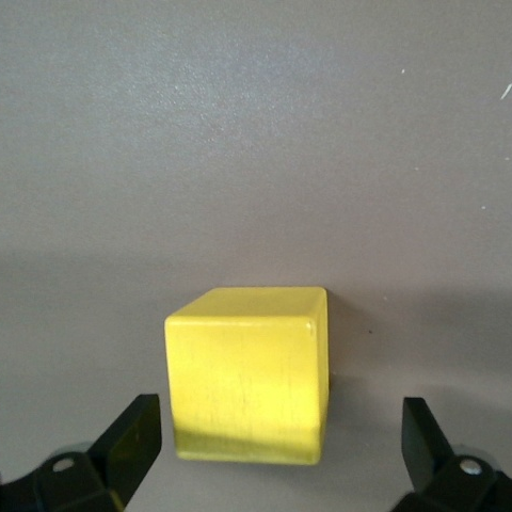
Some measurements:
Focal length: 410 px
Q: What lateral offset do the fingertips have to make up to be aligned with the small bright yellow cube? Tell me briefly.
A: It comes to 1.1cm left.
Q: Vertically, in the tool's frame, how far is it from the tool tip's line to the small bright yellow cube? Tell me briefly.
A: Go 3.5cm up.
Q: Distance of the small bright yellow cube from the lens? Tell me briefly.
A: About 13.0cm from the camera.
